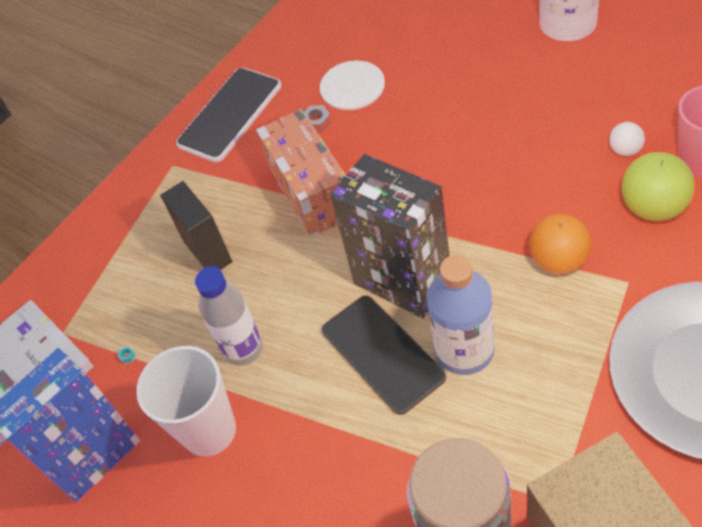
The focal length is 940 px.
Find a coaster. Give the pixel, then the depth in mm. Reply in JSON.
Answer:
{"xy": [352, 85], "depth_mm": 1256}

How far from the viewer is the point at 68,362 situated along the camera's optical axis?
0.881m

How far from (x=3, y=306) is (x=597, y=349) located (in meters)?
0.699

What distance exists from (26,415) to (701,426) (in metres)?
0.642

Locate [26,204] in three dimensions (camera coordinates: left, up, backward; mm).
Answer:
(737, 133, -2128)

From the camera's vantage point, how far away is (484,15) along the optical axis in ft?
4.264

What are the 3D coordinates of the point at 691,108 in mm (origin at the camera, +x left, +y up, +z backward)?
(-388, 177, -1067)

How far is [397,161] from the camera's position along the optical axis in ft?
3.850

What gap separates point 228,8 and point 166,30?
0.558ft

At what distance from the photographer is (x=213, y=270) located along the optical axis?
0.944m

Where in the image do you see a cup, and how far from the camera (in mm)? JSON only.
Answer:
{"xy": [183, 394], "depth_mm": 984}

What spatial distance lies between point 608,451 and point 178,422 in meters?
0.397

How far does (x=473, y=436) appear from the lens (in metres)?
0.952

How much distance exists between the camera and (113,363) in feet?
3.500

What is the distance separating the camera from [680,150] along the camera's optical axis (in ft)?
3.538

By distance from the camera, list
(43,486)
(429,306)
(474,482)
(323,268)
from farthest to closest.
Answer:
(323,268) → (43,486) → (429,306) → (474,482)

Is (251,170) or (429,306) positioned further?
(251,170)

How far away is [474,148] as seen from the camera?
1.167 meters

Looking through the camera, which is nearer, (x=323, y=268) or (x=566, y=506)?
(x=566, y=506)

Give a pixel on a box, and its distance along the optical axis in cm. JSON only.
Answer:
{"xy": [392, 232], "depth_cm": 92.5}
